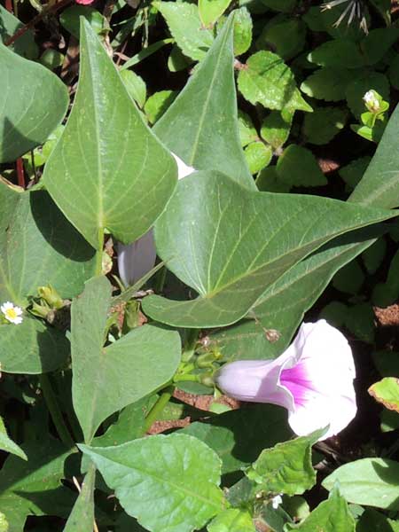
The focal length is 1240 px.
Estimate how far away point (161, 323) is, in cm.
45.8
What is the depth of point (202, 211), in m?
0.467
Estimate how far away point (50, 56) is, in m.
0.659
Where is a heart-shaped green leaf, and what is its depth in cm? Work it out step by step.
Location: (238, 245)
Edges: (143, 301), (393, 213)
Span in pixels = sqrt((393 - 143)^2 + (301 - 213)^2) = 265 px
Actual span ≈ 9.7 cm
Depth = focal length * actual span / span in pixels = 1240 * 9.7 / 265 = 45.4 cm
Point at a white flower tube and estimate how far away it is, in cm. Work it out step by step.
Location: (301, 379)
Edges: (216, 378), (353, 379)
Span in pixels = sqrt((353 - 216)^2 + (379 - 378)^2) = 137 px
Actual span ≈ 5.1 cm
Depth = focal length * actual span / span in pixels = 1240 * 5.1 / 137 = 46.2 cm
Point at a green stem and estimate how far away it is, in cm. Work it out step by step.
Location: (55, 411)
Edges: (41, 375), (69, 448)
Span in pixels = sqrt((69 - 41)^2 + (448 - 375)^2) = 78 px
Actual span ≈ 3.2 cm
Depth = focal length * actual span / span in pixels = 1240 * 3.2 / 78 = 50.9 cm
